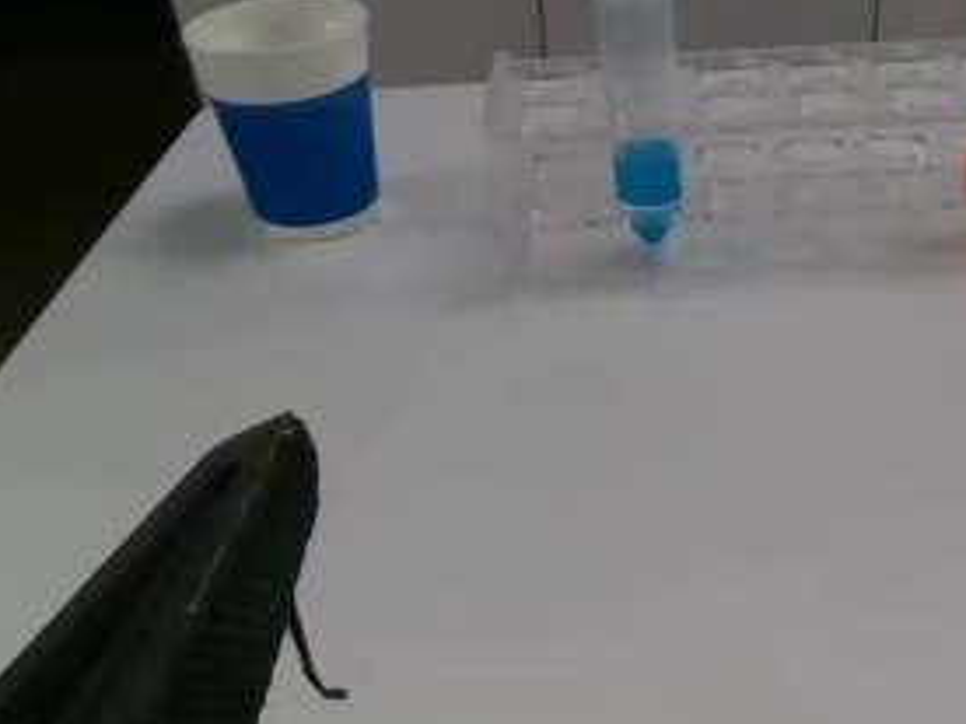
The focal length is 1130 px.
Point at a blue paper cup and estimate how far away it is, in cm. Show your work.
Pixel: (278, 47)
Edges: (221, 122), (368, 112)
Apparent span = √((368 − 221)² + (122 − 112)²) = 147 px
Actual span ≈ 6.3 cm
Depth = focal length × actual span / apparent span = 1130 × 6.3 / 147 = 48.4 cm
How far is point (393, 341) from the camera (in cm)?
45.4
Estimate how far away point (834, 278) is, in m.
0.47
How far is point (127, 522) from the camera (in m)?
0.38
